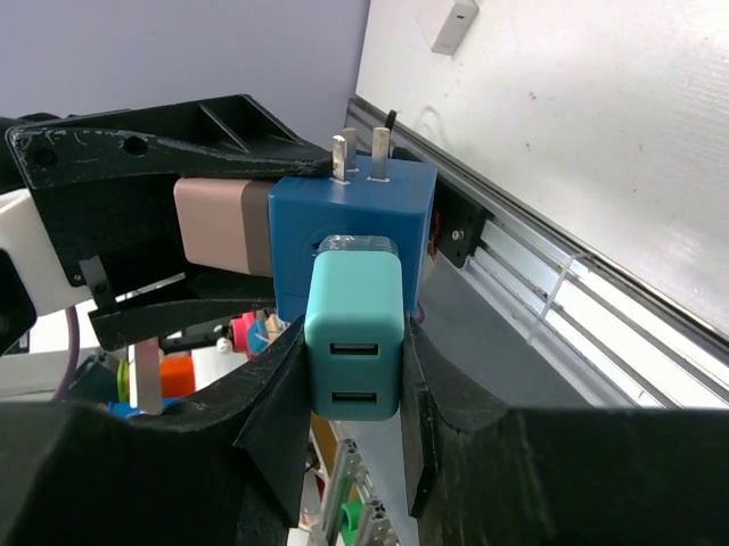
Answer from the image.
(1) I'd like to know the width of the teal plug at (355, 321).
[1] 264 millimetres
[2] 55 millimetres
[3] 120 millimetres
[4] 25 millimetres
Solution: 4
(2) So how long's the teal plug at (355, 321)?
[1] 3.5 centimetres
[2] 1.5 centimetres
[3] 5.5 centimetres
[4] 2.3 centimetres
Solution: 3
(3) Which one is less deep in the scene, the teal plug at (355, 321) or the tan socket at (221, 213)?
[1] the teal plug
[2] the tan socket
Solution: 1
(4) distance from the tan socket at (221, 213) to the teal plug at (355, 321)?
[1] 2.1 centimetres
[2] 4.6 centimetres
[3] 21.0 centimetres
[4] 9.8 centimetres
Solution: 4
